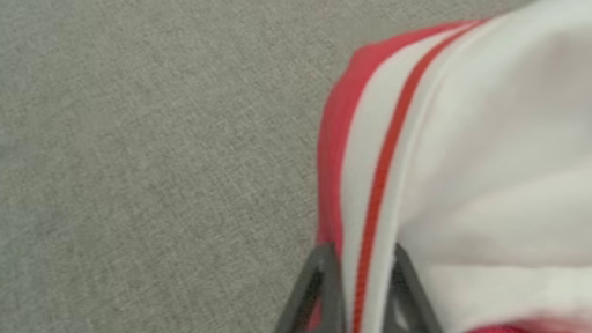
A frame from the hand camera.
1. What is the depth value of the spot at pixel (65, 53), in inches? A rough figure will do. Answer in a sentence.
The estimated depth of the spot at pixel (65, 53) from the camera is 10 inches.
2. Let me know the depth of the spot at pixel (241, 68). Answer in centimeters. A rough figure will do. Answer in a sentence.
The spot at pixel (241, 68) has a depth from the camera of 24 centimeters.
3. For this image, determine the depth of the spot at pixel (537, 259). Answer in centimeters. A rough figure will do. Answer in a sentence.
Looking through the camera, the spot at pixel (537, 259) is about 9 centimeters away.
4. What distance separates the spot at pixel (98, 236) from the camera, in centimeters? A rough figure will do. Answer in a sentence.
From the lens, the spot at pixel (98, 236) is about 19 centimeters away.
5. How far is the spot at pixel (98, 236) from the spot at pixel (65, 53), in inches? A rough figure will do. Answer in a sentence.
The distance of the spot at pixel (98, 236) from the spot at pixel (65, 53) is about 4 inches.
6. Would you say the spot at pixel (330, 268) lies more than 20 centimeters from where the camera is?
No
